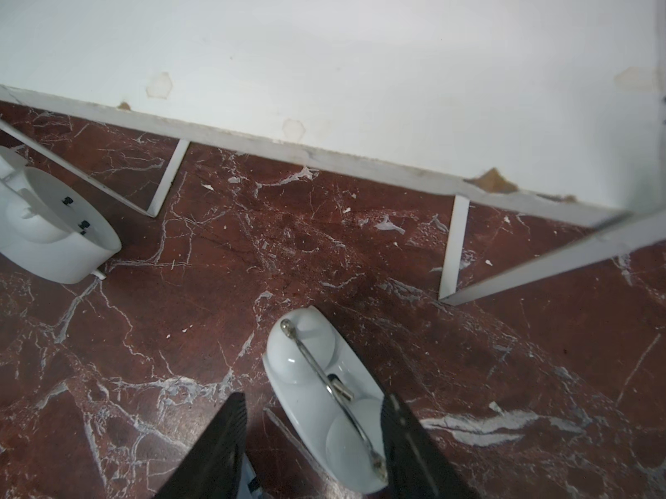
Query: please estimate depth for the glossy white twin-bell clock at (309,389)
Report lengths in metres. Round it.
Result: 0.14
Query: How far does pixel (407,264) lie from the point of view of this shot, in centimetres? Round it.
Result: 25
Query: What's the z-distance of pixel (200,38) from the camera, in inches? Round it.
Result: 4
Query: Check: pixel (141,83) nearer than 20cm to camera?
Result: yes
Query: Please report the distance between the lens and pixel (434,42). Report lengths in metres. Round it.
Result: 0.10
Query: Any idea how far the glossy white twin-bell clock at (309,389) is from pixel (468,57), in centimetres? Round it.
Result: 14
